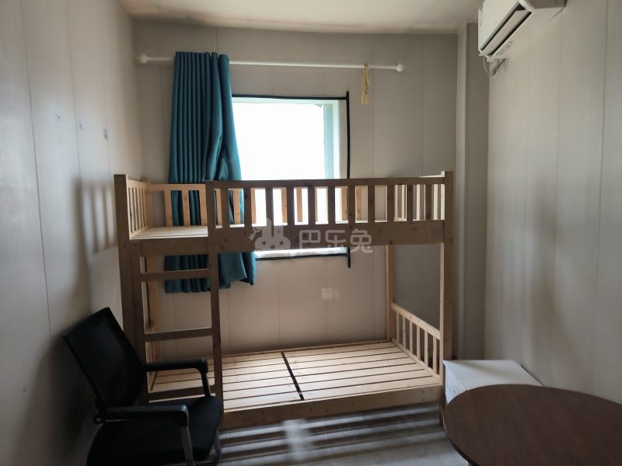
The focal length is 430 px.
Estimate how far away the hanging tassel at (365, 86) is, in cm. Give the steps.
Edge pixels: (366, 63), (365, 104)
Real size: about 33.6 cm
Size in pixels = sqrt((366 - 365)^2 + (104 - 63)^2) = 41 px
Depth = focal length * real size / size in pixels = 430 * 33.6 / 41 = 352.4 cm
